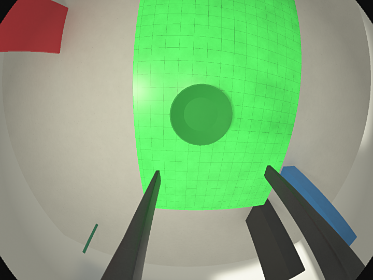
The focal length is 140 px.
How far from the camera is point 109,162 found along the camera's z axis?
141.1 centimetres

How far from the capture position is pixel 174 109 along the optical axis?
1.052 feet

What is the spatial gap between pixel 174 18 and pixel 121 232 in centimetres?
300.4

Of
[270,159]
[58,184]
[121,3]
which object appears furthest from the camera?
[58,184]

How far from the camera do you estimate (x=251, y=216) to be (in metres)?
1.705

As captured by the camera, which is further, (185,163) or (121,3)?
(121,3)

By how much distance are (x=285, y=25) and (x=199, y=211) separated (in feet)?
6.538

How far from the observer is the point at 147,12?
0.237m

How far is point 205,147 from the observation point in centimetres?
38.0

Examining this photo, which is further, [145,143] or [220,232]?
[220,232]

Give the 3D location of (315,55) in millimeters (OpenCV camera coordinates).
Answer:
(1583, -1041, 896)

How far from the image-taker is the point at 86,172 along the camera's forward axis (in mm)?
1483

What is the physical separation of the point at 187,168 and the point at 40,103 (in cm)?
227.3

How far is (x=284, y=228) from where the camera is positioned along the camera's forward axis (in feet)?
3.672

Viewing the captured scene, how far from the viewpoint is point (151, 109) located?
0.339 meters

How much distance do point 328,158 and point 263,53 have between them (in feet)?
8.660

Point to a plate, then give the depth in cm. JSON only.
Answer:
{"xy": [200, 114], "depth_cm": 34.2}

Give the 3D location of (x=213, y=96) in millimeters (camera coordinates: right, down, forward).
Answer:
(67, -105, 319)
